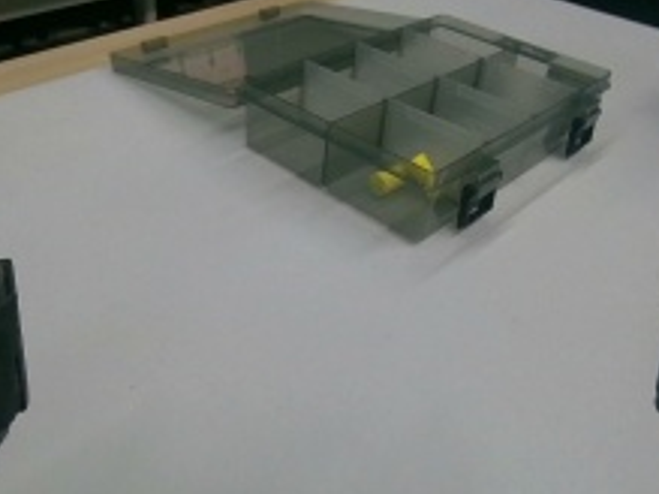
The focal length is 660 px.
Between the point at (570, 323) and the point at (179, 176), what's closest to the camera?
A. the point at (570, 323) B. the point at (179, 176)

A

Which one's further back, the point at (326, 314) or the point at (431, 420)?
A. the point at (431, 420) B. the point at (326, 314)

B

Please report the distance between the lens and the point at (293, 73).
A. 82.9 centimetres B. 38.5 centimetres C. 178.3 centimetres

B

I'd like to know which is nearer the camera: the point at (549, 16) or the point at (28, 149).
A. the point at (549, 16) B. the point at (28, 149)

B

